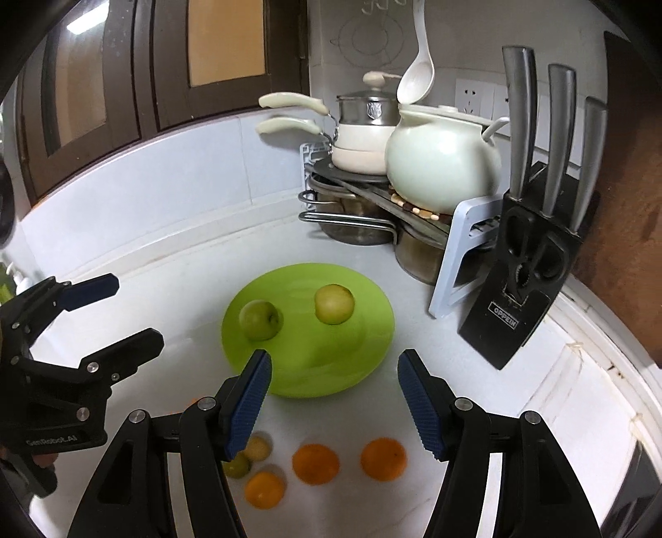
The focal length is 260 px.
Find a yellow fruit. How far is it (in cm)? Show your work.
Position in the image: (334, 301)
Edge pixels: (334, 284), (334, 324)
Apparent span = 324 − 284 = 40 px
Real span ≈ 4.9 cm
Depth = focal length × real span ÷ apparent span = 260 × 4.9 ÷ 40 = 31.9 cm
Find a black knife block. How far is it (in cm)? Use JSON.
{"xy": [500, 324], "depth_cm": 24.7}
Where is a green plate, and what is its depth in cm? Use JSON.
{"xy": [318, 359], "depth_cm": 28.5}
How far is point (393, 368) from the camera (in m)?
0.279
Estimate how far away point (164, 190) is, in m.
0.409
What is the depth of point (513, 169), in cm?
16.0
